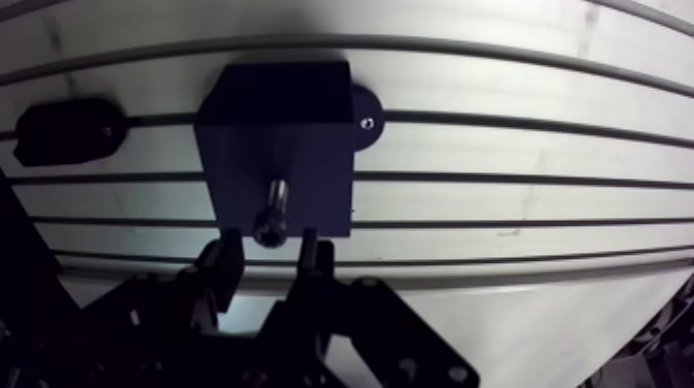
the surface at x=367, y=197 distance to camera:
29.6 cm
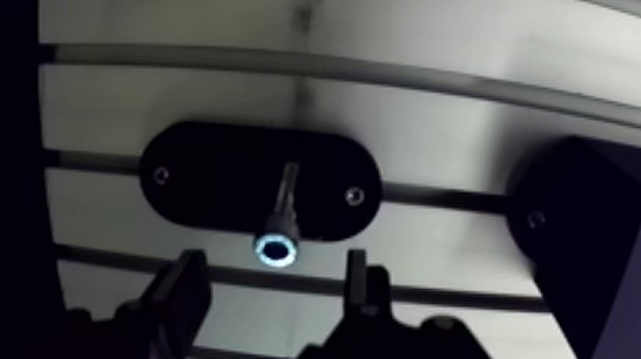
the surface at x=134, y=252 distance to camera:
24.4 cm
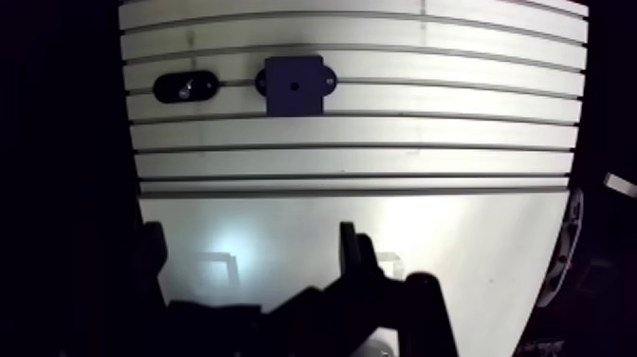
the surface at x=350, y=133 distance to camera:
54.9 cm
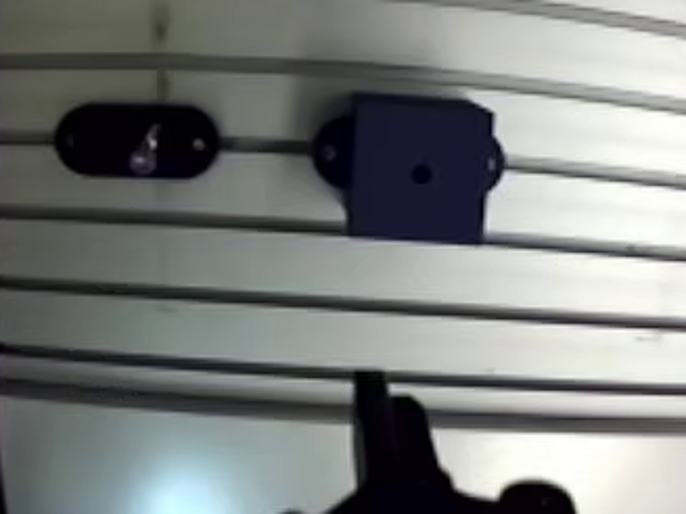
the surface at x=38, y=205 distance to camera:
50.1 cm
